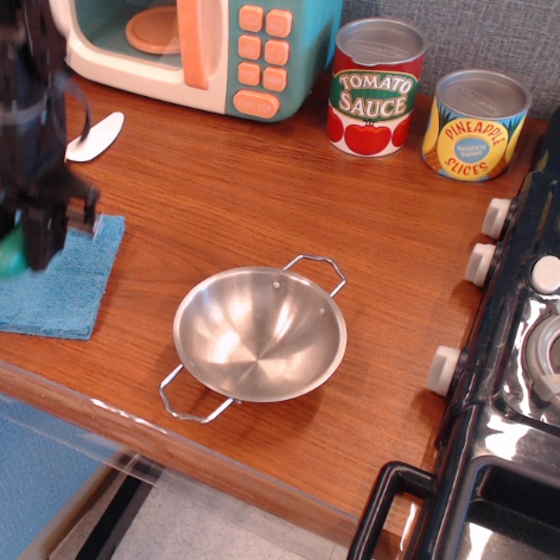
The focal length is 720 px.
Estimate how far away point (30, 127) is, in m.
0.373
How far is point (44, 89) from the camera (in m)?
0.376
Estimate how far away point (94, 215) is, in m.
0.401
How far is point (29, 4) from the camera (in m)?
0.321
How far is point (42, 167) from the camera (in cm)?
39.8
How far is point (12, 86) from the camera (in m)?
0.349
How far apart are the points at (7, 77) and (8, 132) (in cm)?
3.1
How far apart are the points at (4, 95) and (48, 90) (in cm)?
3.0
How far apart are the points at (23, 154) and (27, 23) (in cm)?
7.3
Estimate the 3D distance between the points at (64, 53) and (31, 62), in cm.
2.7
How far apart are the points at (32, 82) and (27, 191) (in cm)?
7.1
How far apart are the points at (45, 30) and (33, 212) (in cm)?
9.8
